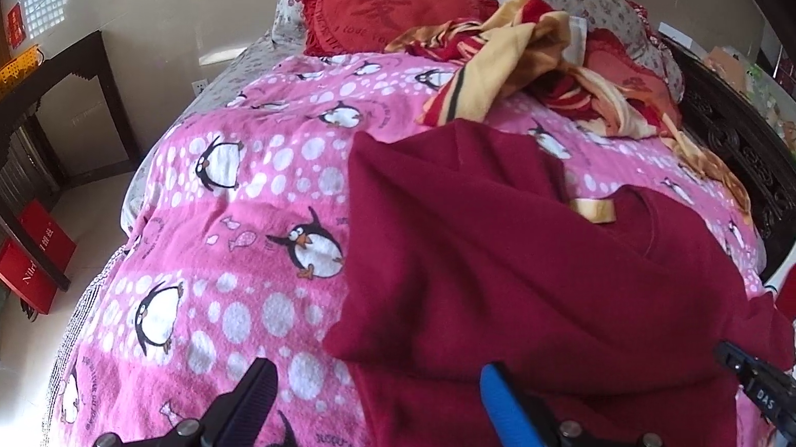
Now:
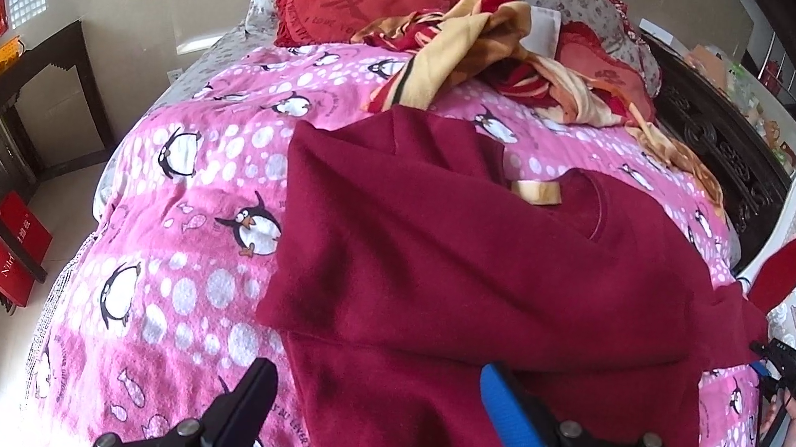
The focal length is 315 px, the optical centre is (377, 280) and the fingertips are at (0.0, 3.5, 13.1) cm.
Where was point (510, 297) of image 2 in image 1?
[577, 320]
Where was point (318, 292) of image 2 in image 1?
[396, 322]
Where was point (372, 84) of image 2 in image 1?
[423, 95]
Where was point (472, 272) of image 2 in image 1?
[543, 296]
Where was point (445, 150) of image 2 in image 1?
[509, 167]
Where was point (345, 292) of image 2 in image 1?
[421, 320]
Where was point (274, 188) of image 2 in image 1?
[330, 204]
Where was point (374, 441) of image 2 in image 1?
out of view
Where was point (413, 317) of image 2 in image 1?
[489, 345]
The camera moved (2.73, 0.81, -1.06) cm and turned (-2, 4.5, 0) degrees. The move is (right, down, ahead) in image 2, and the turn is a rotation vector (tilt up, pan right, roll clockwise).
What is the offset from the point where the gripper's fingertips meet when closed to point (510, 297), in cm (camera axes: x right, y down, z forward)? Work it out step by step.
Same point in image 1: (577, 320)
Lens distortion: too large to triangulate
Depth: about 17.7 cm
Right of the camera: about 8.0 cm
Down from the camera: about 1.0 cm
From the fingertips = (right, down, depth) - fingertips = (8.0, 1.0, 17.7) - (0.0, 3.5, 13.1) = (8.0, -2.5, 4.6) cm
Between the fingers? no
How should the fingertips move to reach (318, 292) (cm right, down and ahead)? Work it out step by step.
Same point in image 1: (396, 322)
Lens distortion: small
Without the rotation = (396, 322) rotated by (2, -4.5, 0) degrees = (371, 311)
Parallax in x = 371 - 318 = 53 px
Pixels from centre = 371 - 377 = -6 px
Depth = (focal length * move right - pixels from centre * move ahead) / parallax = (315 * 2.73 - (-6) * (-1.06)) / 53 = (859.95 - 6.36) / 53 = 853.59 / 53 = 16.1 cm
Right of the camera = (x - centre x) * depth / focal length = (318 - 377) * 16.1 / 315 = -3.0 cm
Down from the camera = (y - centre y) * depth / focal length = (292 - 280) * 16.1 / 315 = 0.6 cm
From the fingertips = (right, down, depth) - fingertips = (-3.0, 0.6, 16.1) - (0.0, 3.5, 13.1) = (-3.0, -2.9, 3.0) cm
Between the fingers? no
